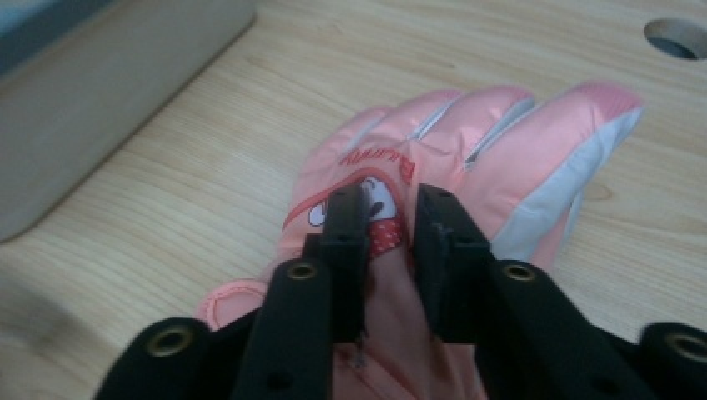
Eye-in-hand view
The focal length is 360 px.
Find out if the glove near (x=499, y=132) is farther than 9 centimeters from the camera yes
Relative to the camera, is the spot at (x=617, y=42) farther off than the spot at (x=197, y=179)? yes
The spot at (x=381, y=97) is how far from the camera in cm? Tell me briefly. Estimated at 24.6 centimeters.
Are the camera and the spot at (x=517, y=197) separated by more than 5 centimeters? yes
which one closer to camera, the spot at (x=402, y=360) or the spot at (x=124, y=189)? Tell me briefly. The spot at (x=402, y=360).
